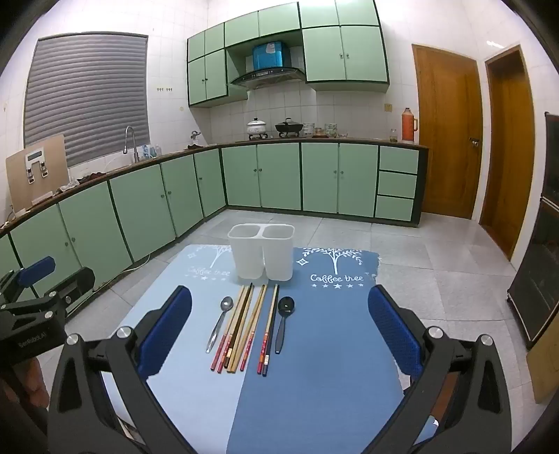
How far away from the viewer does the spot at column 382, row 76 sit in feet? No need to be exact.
5
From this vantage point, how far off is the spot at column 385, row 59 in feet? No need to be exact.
4
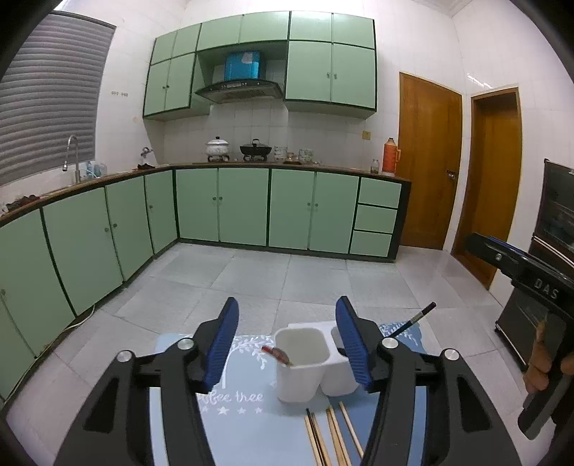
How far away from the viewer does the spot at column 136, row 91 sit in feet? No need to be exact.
5
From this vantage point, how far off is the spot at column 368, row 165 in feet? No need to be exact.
7
